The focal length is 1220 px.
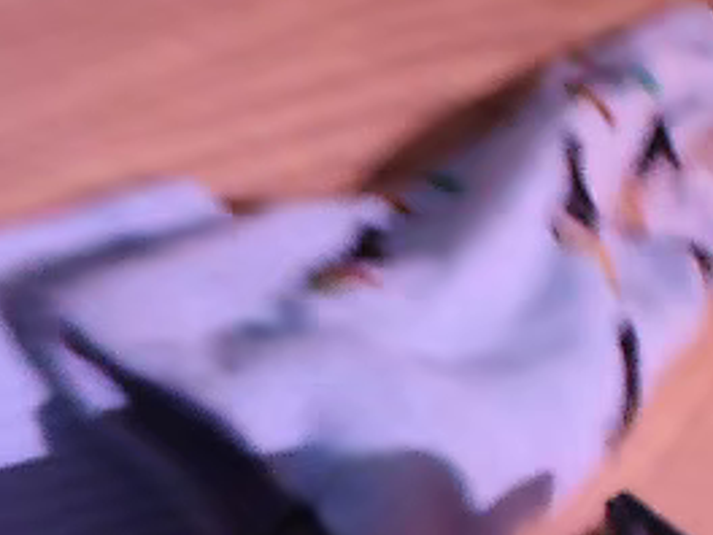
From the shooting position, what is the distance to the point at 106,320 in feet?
0.568

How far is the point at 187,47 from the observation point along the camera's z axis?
8.35 inches

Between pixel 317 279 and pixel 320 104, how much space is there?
0.048 meters

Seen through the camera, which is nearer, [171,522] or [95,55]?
[171,522]

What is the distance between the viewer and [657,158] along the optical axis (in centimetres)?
24.0

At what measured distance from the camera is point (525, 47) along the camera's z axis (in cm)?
26.3

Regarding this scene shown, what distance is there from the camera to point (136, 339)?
0.172 m

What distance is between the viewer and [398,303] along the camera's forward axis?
18.8cm

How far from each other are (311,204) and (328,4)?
0.052 meters

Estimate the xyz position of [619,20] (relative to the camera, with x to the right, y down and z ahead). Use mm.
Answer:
(62, -58, 286)

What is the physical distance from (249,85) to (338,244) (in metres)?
0.039

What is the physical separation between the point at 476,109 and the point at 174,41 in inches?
2.62

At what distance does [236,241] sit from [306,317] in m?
0.017

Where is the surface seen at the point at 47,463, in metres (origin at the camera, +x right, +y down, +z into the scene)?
(-0.043, 0.027, 0.172)

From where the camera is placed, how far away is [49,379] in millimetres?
175

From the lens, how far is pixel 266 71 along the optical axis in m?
0.220

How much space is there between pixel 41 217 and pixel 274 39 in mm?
60

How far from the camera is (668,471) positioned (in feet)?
0.794

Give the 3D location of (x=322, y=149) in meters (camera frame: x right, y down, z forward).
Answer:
(-0.006, -0.021, 0.221)
